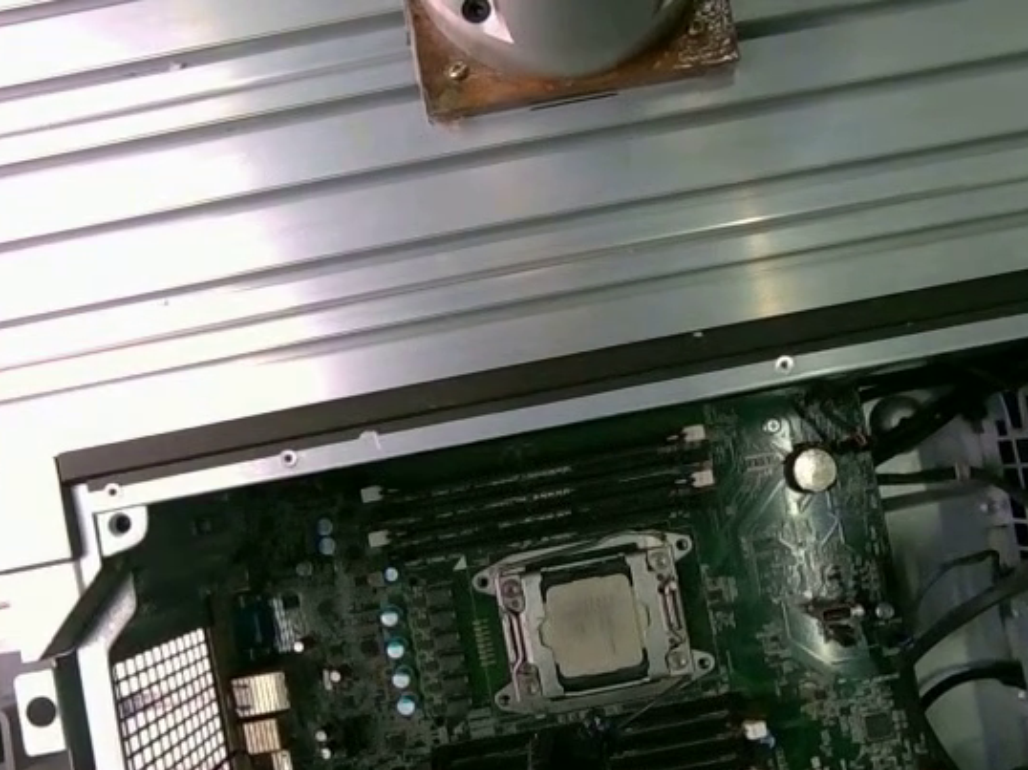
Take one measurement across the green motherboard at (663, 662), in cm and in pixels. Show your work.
Real size: about 31.2 cm
Endpoints: (232, 740), (900, 620)
Size in the image = sqrt((900 - 232)^2 + (740 - 620)^2) = 679 px
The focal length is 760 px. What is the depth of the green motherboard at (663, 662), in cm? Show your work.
Depth = focal length * real size / size in the image = 760 * 31.2 / 679 = 34.9 cm
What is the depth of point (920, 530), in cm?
37.4
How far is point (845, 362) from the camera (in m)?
0.21
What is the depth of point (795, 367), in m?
0.21
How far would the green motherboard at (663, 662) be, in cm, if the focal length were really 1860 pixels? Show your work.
Depth = focal length * real size / size in the image = 1860 * 31.2 / 679 = 85.5 cm
